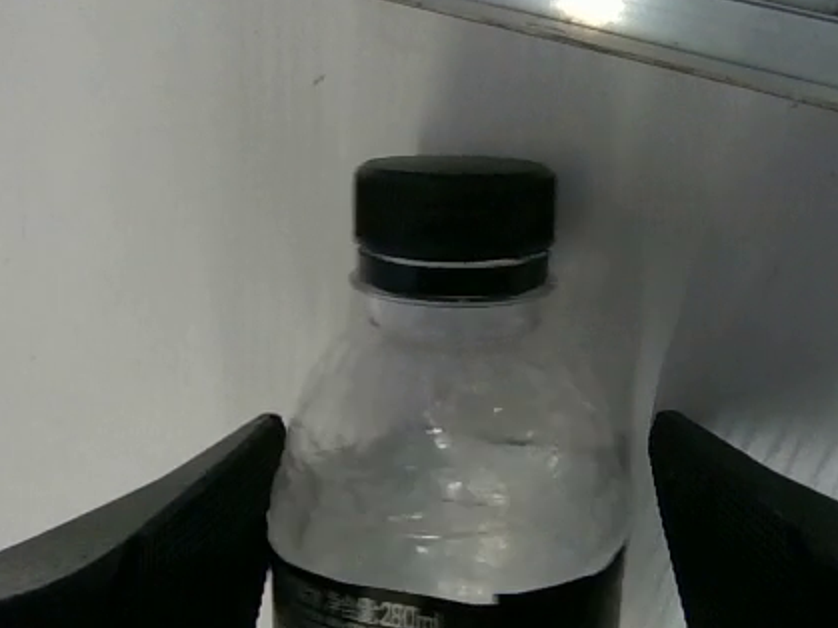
How far would the fingers have to move in a straight line to touch the black-labelled bottle at 447,519? Answer in metres. Roughly is fine.
0.04 m
